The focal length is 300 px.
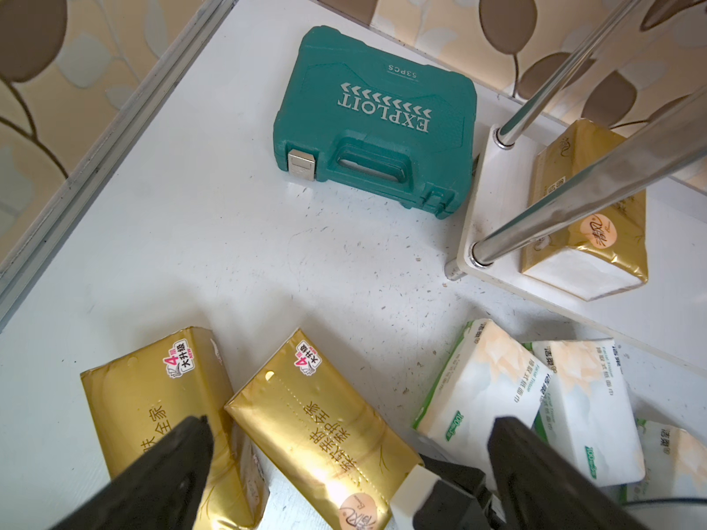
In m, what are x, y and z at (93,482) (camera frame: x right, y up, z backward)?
(-0.232, -0.182, -0.262)

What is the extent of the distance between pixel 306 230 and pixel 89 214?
0.774ft

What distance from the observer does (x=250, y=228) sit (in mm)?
351

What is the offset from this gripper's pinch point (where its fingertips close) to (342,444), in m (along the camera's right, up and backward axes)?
(-0.009, -0.087, -0.146)

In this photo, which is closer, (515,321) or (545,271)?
(545,271)

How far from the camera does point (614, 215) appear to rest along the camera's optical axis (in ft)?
0.886

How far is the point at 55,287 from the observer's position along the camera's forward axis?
29.8cm

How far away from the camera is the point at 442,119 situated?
37.9cm

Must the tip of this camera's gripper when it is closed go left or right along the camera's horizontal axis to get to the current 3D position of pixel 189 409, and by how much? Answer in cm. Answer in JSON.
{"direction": "left", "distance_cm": 12.5}

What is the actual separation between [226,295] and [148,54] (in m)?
0.354

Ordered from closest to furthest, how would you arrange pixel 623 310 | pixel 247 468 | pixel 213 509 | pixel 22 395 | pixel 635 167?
pixel 635 167
pixel 213 509
pixel 247 468
pixel 22 395
pixel 623 310

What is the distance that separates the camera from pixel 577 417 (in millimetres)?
307

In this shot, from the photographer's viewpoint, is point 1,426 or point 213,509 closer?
point 213,509

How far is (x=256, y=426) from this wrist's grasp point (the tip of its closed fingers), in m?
0.173

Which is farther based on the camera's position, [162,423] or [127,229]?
[127,229]

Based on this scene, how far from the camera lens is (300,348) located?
256mm

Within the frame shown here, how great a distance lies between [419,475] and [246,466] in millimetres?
142

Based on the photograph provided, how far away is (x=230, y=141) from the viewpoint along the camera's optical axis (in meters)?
0.378

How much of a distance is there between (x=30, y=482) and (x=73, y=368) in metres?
0.089

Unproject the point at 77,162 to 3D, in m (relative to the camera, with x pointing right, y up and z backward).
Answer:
(-0.351, 0.122, -0.372)

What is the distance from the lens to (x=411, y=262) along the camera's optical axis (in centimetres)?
37.9

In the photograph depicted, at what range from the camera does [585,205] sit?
20.4 centimetres

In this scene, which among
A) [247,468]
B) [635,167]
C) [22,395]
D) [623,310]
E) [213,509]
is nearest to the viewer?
[635,167]

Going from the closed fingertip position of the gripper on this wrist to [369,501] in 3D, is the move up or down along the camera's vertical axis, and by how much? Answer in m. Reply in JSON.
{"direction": "down", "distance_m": 0.124}

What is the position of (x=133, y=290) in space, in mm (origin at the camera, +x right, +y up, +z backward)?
(-232, -25, -310)

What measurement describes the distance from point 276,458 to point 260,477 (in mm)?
53

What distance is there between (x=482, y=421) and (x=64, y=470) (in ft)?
1.254
